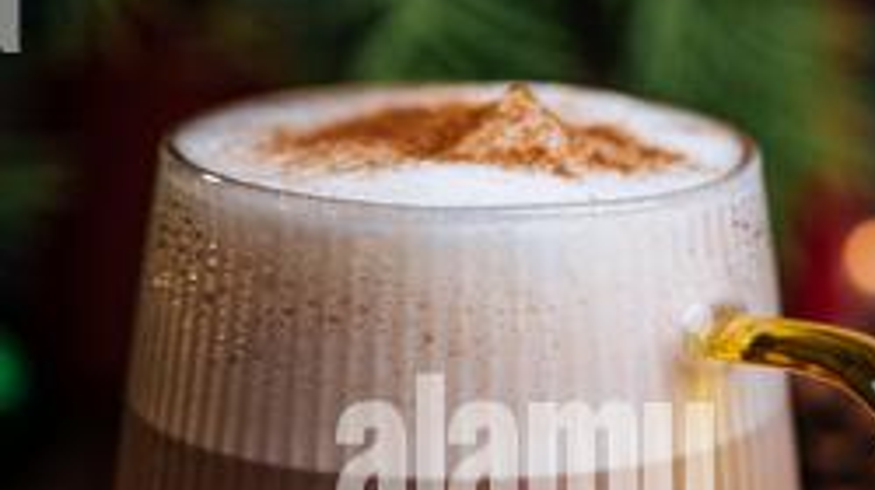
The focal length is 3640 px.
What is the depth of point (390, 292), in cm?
45.7
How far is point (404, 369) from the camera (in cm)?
45.8
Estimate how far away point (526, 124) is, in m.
0.476
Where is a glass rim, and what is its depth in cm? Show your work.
Location: (470, 211)
Opposite edges: (162, 155), (743, 176)
Span in pixels = sqrt((743 - 162)^2 + (176 - 155)^2) = 581 px
Real span ≈ 7.6 cm
Depth = focal length * real span / span in pixels = 3640 * 7.6 / 581 = 47.6 cm
